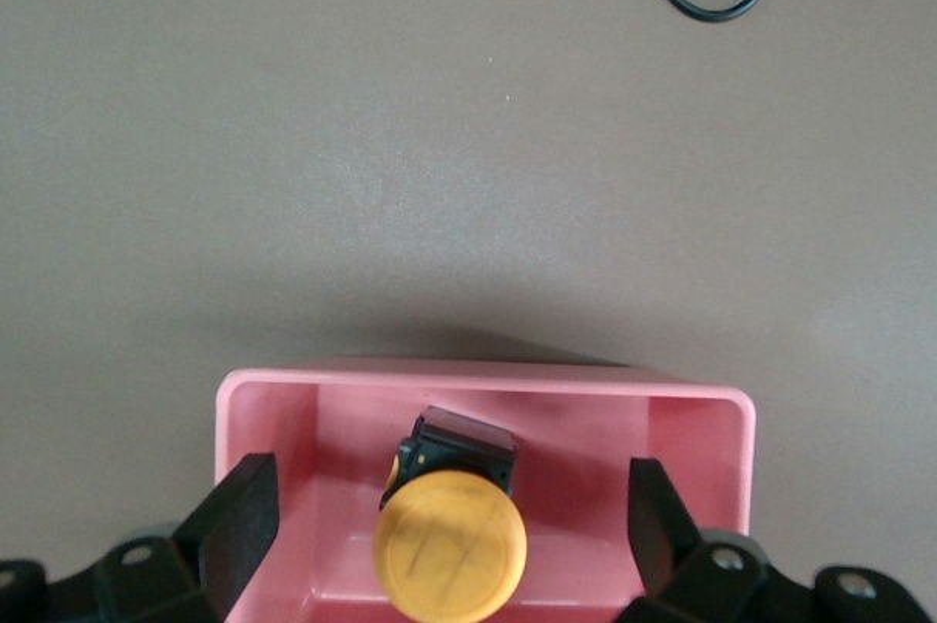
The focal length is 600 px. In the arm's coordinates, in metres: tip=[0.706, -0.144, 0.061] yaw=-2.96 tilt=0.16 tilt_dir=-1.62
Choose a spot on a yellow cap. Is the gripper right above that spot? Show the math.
Yellow cap: pixel (451, 548)
Where the gripper would land: (458, 472)
Error right in the picture ≈ -0.002 m
Error up in the picture ≈ -0.014 m
Picture right, in the arm's axes = (cos(yaw), sin(yaw)) = (cos(-2.96), sin(-2.96)) = (-0.984, -0.181)
Picture up, in the arm's axes = (-sin(yaw), cos(yaw)) = (0.181, -0.984)
Move = error right × picture right + error up × picture up = -0.002 × (-0.984, -0.181) + (-0.014) × (0.181, -0.984) = (-0.001, 0.014) m
New position = tip + move = (0.706, -0.144) + (-0.001, 0.014) = (0.705, -0.130) m
Length of the move = √((-0.001)² + 0.014²) = 0.014 m
Lined up (within 0.02 m)? 0.014 < 0.02, so yes
